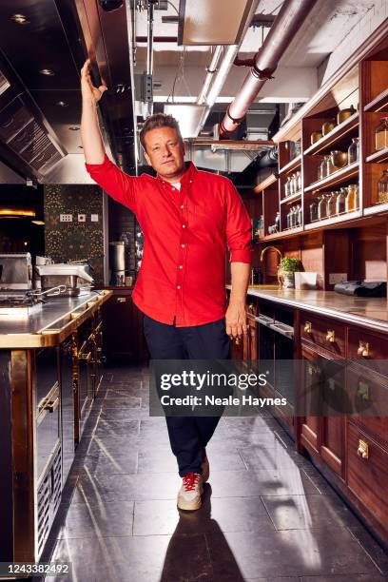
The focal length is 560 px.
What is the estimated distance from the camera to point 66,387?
8.86 ft

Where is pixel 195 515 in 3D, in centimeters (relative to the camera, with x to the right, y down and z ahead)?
(1, 100, 250)

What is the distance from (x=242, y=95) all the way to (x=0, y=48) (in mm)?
2642

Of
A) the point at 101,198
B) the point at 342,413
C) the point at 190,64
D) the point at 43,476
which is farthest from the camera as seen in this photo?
the point at 101,198

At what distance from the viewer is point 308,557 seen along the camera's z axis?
210 centimetres

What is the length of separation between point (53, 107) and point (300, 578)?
2.94 m

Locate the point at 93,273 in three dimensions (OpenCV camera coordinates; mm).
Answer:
(-1311, -230, 7332)

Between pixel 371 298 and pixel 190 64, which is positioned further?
pixel 190 64

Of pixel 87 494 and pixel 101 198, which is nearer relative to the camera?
pixel 87 494

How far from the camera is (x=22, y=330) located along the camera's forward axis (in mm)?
1963

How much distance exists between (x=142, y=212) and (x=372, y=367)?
47.5 inches

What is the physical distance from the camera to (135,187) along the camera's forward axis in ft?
8.39

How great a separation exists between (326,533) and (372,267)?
2.21 m

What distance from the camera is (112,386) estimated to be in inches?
217

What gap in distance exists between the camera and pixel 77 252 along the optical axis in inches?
289

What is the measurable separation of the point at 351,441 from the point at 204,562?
2.73 ft

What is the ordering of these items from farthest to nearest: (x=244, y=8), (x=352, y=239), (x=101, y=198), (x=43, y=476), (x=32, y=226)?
(x=32, y=226), (x=101, y=198), (x=352, y=239), (x=244, y=8), (x=43, y=476)

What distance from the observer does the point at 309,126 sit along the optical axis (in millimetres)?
4539

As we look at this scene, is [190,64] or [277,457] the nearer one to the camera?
[277,457]

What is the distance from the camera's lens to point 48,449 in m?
2.15

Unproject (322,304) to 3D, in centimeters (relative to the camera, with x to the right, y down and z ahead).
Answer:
(68, 7, 297)

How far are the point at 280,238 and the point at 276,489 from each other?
11.2ft

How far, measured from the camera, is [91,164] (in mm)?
2371
